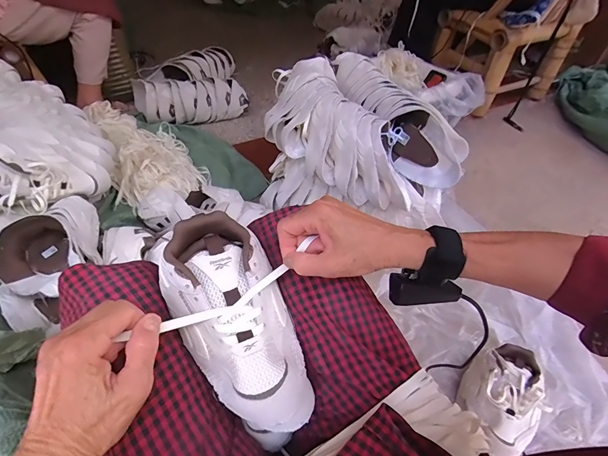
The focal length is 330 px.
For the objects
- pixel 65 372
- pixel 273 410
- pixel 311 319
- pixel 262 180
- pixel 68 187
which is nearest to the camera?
pixel 65 372

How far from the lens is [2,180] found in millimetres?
649

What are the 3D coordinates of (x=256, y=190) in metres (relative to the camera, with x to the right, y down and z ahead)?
(-0.144, -0.117, 1.014)

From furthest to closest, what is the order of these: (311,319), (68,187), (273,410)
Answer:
(68,187), (311,319), (273,410)

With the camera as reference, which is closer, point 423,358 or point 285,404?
point 285,404

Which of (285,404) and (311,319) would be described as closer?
(285,404)

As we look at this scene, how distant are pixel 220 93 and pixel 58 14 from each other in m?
0.517

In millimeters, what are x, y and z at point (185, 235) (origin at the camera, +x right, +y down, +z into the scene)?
(-125, 8, 350)

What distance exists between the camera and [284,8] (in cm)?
236.9

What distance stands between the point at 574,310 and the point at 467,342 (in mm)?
522

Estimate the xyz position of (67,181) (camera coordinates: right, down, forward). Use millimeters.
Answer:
(-511, -101, 714)

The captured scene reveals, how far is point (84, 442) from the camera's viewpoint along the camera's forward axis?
0.227 meters

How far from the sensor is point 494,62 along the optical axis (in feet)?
3.940

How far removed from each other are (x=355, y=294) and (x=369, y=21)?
180.4 centimetres

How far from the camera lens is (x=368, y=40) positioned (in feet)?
5.199

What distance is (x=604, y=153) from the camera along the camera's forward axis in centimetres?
124.6

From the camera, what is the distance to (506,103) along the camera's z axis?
4.480 ft

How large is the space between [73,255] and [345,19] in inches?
68.85

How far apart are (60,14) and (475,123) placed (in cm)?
150.3

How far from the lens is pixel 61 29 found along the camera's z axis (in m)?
1.040

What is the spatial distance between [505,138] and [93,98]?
1.538 metres

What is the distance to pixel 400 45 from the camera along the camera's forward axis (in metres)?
1.298

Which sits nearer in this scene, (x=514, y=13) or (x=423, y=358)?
(x=423, y=358)
